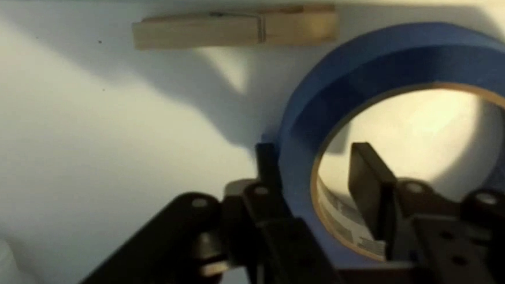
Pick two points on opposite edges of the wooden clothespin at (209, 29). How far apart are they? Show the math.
Real size ≈ 7.1 cm
Edge pixels: (132, 33), (338, 23)
Apparent size = √((338 - 132)² + (33 - 23)²) = 206 px
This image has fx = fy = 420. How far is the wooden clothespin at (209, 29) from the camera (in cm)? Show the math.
Distance = focal length × real size / apparent size = 420 × 7.1 / 206 = 14.5 cm
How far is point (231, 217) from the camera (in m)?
0.121
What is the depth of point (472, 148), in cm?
16.8
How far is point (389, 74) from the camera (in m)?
0.132
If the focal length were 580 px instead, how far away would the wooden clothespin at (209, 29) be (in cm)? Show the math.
Distance = focal length × real size / apparent size = 580 × 7.1 / 206 = 20.0 cm
